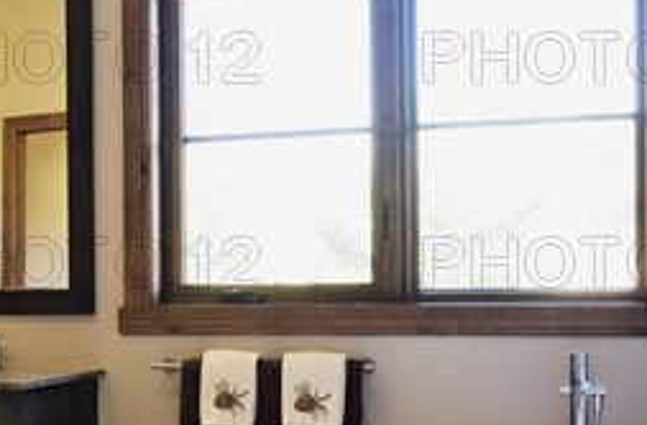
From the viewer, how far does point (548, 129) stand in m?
2.76

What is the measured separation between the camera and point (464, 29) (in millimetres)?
2834

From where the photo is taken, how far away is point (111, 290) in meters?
2.82

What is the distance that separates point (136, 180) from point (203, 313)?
44cm

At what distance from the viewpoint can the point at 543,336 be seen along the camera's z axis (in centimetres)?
262

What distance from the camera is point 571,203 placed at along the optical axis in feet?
8.98

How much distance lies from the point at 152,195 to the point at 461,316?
94 cm

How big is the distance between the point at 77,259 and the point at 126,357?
323 mm

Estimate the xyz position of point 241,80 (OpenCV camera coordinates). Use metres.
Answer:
(-0.24, -0.38, 2.91)

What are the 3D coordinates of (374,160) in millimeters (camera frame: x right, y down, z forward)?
(133, -140, 2792)

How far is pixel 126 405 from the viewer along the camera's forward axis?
2.79m

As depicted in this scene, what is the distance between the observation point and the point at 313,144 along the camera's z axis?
285 centimetres

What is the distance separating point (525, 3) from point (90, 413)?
1.65 metres

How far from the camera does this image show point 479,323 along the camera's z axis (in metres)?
2.64

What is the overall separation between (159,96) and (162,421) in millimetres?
954

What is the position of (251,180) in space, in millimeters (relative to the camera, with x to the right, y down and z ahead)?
(-212, -92, 2882)

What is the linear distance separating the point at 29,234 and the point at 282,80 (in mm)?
878

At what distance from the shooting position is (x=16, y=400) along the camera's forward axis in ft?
7.66
